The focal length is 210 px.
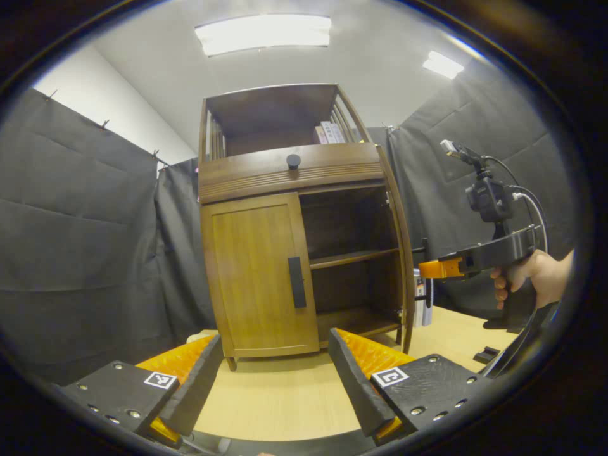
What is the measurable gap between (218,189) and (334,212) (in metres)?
0.598

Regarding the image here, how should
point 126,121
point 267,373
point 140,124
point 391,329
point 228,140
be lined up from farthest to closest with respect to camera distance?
point 140,124, point 126,121, point 228,140, point 391,329, point 267,373

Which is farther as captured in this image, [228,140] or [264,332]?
[228,140]

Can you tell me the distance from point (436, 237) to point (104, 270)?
196.9 cm

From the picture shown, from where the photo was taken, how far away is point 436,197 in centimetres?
108.1

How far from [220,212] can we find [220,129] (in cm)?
75.4

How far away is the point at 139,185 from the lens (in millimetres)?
1159

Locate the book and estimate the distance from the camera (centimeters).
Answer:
(419, 316), 59.0 centimeters

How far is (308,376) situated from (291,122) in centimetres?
135.9

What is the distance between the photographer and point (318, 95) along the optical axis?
0.834 m

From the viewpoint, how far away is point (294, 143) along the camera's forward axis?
109.7 cm

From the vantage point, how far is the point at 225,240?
561 millimetres

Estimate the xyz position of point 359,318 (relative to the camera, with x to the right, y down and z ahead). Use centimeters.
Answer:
(24.7, 42.0, 75.2)

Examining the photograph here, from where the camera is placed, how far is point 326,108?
939mm

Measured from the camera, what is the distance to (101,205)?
736mm

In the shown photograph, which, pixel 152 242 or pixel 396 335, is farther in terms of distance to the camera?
pixel 152 242

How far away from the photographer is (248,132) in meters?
1.068

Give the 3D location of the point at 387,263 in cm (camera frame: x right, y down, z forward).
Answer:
(32.7, 15.2, 72.9)
